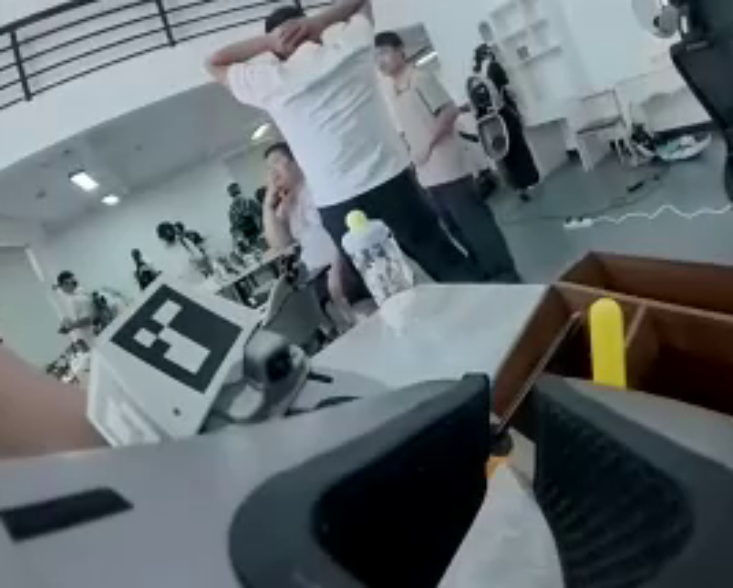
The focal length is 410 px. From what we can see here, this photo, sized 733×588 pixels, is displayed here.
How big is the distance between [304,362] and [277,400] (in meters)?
0.032

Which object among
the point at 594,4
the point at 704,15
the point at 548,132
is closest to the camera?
the point at 704,15

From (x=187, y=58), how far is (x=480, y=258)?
3633 millimetres

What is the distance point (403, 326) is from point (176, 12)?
464.0cm

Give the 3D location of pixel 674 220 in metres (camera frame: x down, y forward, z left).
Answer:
(-0.343, 1.903, -1.729)

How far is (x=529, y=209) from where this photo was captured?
3.353m

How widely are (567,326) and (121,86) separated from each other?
466.2cm

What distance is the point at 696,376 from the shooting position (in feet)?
0.704

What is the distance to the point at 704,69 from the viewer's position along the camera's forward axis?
2.690 feet

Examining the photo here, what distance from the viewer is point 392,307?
2.286 feet

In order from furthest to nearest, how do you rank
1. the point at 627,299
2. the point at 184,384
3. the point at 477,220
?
the point at 477,220
the point at 627,299
the point at 184,384

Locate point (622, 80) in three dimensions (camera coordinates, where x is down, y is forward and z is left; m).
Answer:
(-1.854, 2.847, -2.226)

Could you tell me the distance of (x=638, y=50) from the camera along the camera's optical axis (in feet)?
8.620

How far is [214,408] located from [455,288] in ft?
2.311

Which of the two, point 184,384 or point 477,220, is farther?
point 477,220

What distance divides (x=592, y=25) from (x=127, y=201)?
594.5cm

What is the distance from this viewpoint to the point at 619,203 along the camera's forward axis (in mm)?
2482

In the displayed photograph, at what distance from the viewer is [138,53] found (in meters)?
3.687

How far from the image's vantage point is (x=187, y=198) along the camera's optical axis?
569.1cm

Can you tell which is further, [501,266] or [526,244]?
[526,244]

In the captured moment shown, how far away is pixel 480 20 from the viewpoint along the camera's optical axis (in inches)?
149.21

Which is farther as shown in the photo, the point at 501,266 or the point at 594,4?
the point at 594,4

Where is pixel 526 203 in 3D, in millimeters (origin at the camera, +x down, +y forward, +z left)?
(-789, 3510, -1433)
